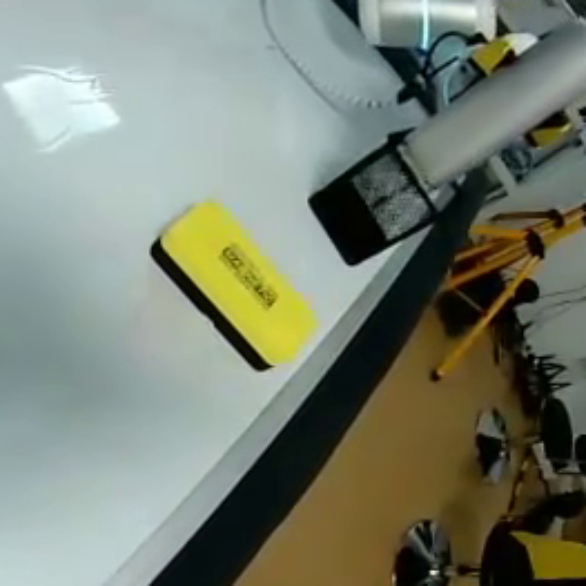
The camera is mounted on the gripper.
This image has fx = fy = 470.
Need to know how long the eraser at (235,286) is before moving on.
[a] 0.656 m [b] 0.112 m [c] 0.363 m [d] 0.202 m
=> [b] 0.112 m
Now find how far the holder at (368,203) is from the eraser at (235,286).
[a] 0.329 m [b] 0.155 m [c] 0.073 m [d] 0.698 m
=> [b] 0.155 m
